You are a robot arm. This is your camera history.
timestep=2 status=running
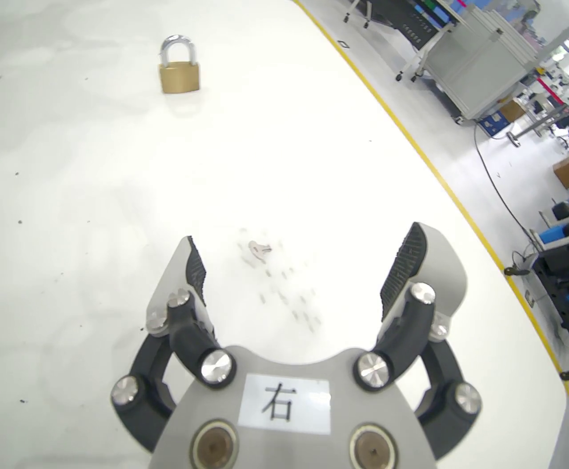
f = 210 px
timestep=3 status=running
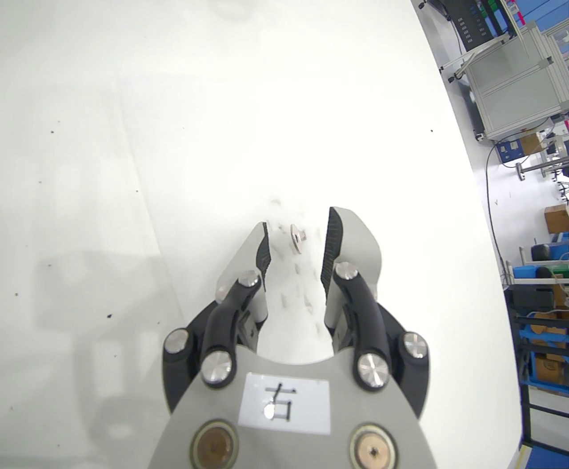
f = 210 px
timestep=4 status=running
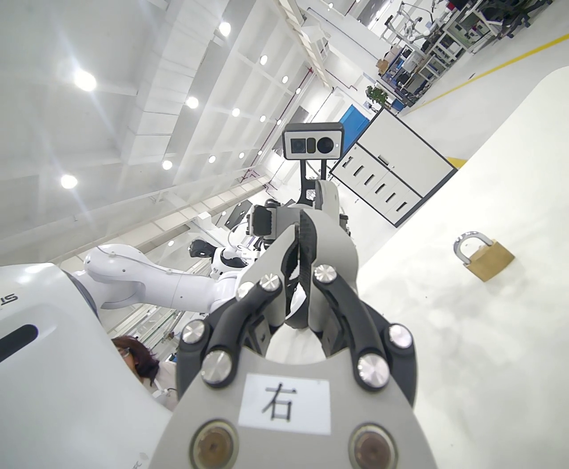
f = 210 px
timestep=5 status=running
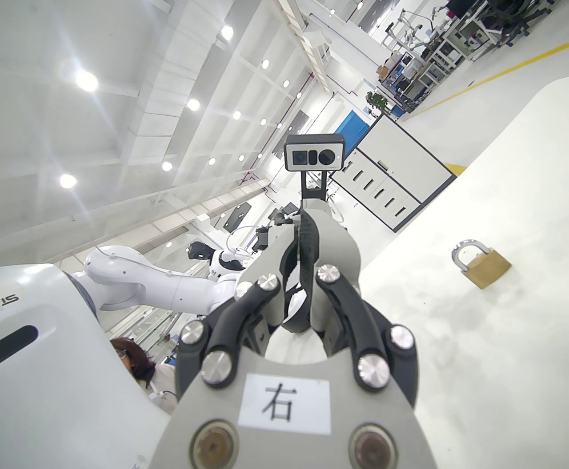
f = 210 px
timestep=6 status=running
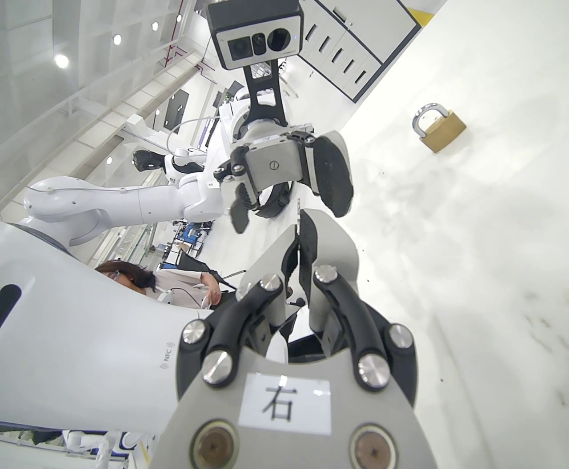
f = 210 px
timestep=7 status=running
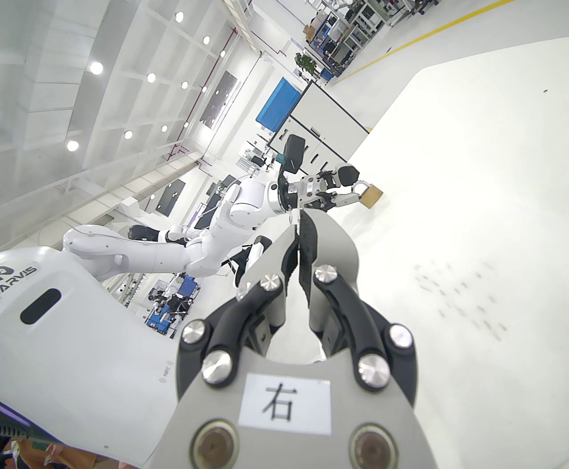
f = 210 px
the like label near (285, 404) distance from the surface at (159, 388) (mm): 438
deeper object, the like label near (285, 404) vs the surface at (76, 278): surface at (76, 278)
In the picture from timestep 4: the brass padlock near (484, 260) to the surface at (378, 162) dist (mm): 1889
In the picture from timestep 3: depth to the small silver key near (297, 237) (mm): 149
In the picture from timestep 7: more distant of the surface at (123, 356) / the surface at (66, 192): surface at (66, 192)
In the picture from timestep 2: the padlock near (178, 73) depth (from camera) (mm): 232
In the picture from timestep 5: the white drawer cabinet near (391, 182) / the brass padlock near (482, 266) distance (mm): 1934
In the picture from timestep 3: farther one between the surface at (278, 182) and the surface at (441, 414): surface at (441, 414)
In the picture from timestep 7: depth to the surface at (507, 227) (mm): 206
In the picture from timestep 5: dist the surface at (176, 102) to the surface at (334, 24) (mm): 4001
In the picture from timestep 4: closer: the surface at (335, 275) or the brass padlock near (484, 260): surface at (335, 275)
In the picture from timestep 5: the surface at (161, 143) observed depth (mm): 3398
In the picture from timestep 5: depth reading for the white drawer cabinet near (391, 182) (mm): 1964
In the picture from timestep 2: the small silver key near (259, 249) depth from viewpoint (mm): 205
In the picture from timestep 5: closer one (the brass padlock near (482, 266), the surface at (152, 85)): brass padlock near (482, 266)
